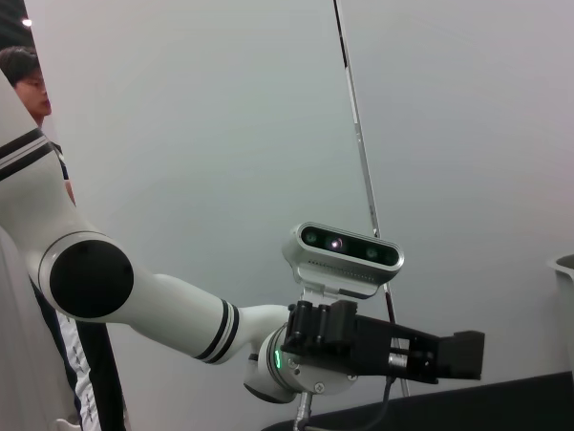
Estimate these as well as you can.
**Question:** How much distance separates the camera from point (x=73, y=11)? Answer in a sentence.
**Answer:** Seen from the camera, point (x=73, y=11) lies at a depth of 73.9 cm.

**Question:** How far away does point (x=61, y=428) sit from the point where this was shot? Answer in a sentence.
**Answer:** Judging by eye, point (x=61, y=428) is 293.6 cm from the camera.

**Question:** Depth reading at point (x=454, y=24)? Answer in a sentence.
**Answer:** Measured from the camera, point (x=454, y=24) is 71.7 cm away.

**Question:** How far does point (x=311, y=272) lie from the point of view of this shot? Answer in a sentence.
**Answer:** Judging by eye, point (x=311, y=272) is 49.1 cm from the camera.

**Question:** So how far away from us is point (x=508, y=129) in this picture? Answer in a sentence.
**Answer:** Point (x=508, y=129) sits 72.4 cm from the camera.

